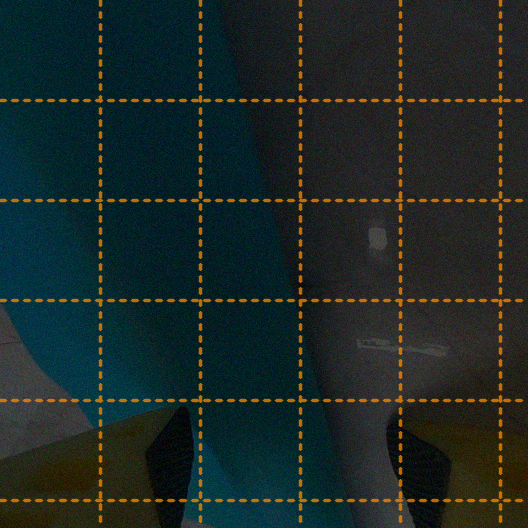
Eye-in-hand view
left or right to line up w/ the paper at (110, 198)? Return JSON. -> {"answer": "left"}
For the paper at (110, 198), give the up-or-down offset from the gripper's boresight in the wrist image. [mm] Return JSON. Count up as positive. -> {"up_mm": 54}
